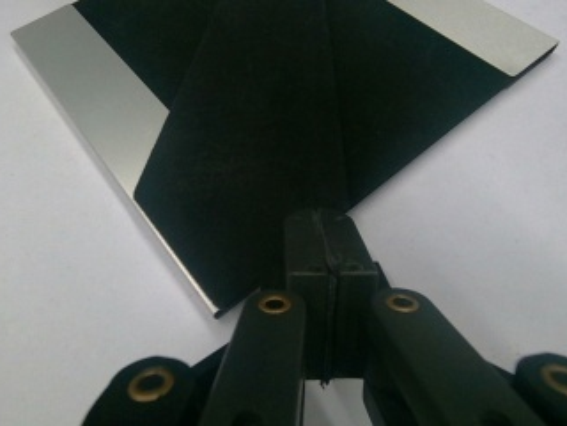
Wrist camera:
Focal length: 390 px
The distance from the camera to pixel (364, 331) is 0.07 meters.
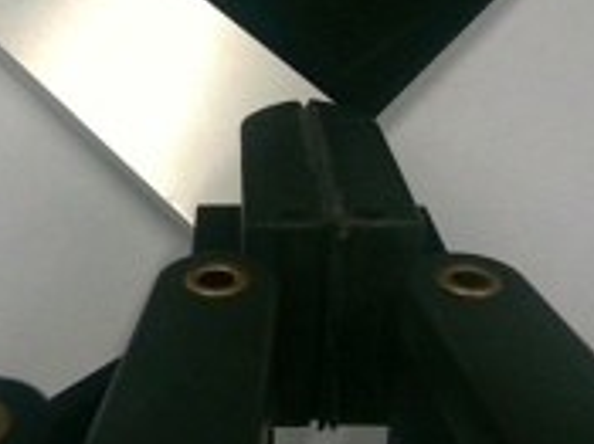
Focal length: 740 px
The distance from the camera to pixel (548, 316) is 0.07 meters.
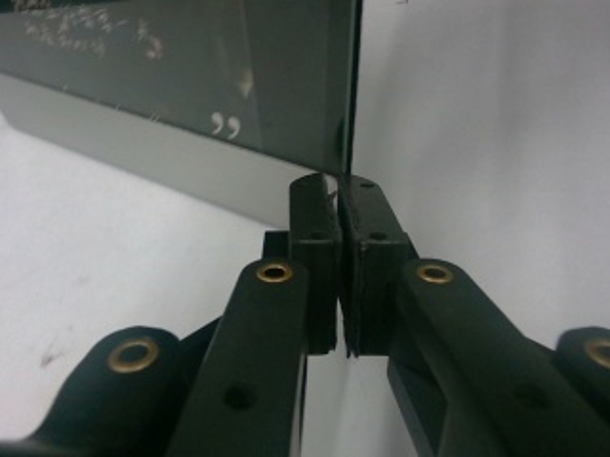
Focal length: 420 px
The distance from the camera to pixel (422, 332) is 0.07 meters.
